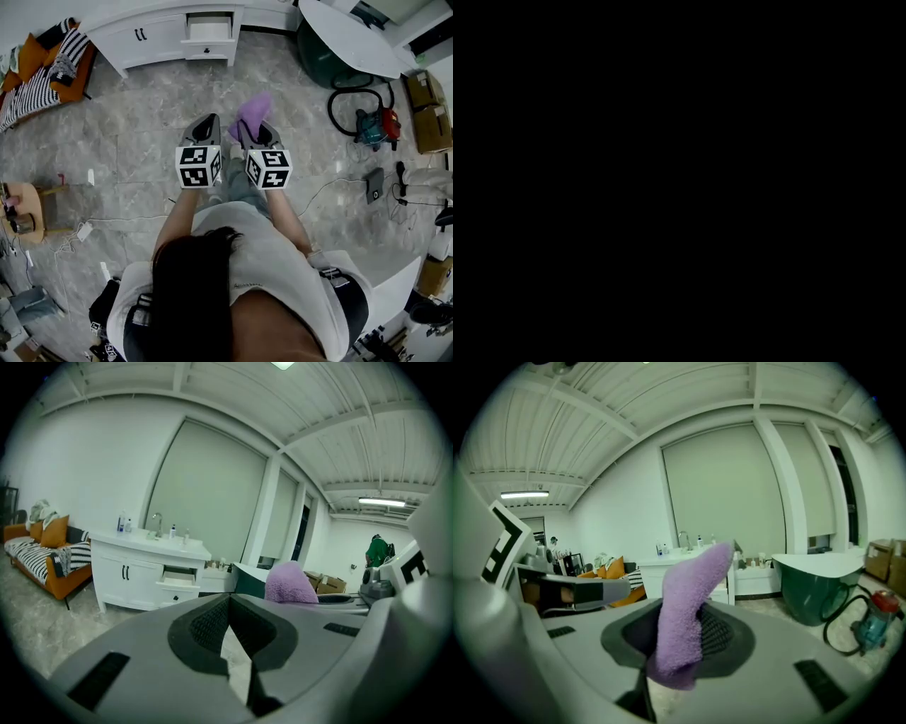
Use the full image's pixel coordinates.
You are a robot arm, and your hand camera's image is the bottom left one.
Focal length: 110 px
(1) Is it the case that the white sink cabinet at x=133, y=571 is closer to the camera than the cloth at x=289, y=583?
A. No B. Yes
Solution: A.
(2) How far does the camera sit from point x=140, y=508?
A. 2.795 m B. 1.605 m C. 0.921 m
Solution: C.
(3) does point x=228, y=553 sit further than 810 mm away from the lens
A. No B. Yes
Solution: B.
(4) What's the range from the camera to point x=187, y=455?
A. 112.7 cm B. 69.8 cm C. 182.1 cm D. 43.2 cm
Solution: A.
